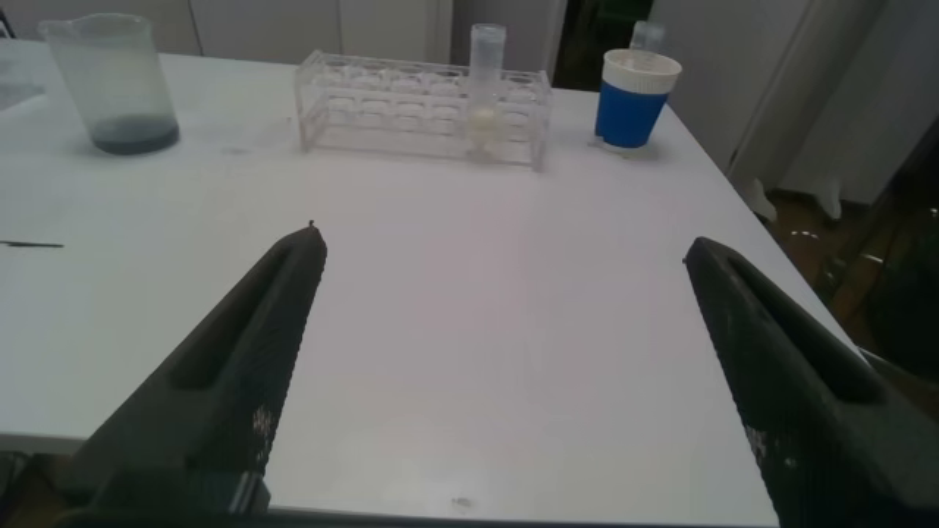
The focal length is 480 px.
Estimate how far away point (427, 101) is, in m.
0.456
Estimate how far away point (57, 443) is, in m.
0.230
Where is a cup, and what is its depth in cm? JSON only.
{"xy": [640, 72], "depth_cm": 45.4}
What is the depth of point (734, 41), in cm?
138.0
